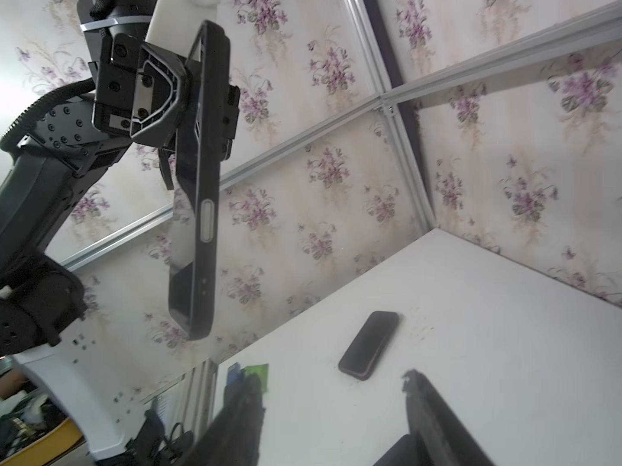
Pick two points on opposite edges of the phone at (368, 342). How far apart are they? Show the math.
True size ≈ 14.9 cm
Edges: (351, 375), (385, 311)
Size in the image = √((385 − 351)² + (375 − 311)²) = 72 px
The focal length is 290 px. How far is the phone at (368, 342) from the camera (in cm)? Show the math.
Depth = focal length × true size / size in the image = 290 × 14.9 / 72 = 60.0 cm
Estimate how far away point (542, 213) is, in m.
0.547
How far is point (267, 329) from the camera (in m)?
0.845
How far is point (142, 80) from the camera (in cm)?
23.3
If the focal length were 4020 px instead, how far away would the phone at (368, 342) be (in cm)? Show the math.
Depth = focal length × true size / size in the image = 4020 × 14.9 / 72 = 831.9 cm
